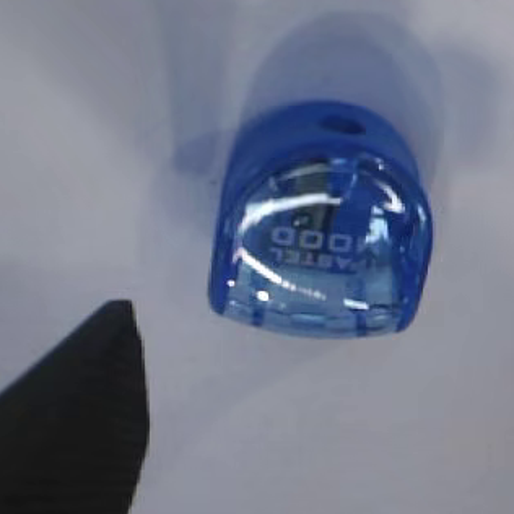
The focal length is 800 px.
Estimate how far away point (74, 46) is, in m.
0.13
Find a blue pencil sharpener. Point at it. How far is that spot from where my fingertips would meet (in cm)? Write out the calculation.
Where the fingertips would meet: pixel (336, 320), depth: about 12.1 cm
Blue pencil sharpener: pixel (324, 239), depth: about 13.0 cm
Forward = object depth - fingertip depth = 13.0 - 12.1 = 0.9 cm
Right of the fingertips: about -0.2 cm
Down from the fingertips: about -1.1 cm
Distance = sqrt(forward^2 + right^2 + down^2) = sqrt(0.9^2 + (-0.2)^2 + (-1.1)^2) = 1.4 cm
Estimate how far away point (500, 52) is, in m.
0.14
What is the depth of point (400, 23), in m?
0.13
